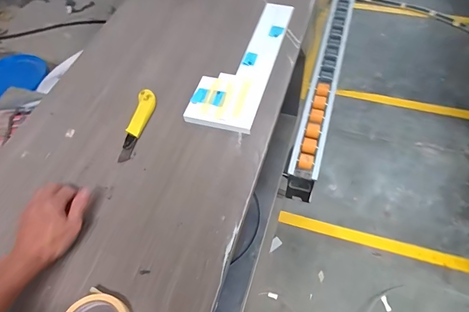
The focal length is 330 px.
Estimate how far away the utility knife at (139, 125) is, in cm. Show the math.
Edges: (150, 90), (124, 162)
True size across the line of sight ≈ 15.2 cm
Apparent size = √((150 - 124)² + (162 - 90)²) = 77 px
Distance = focal length × true size / apparent size = 330 × 15.2 / 77 = 65.1 cm
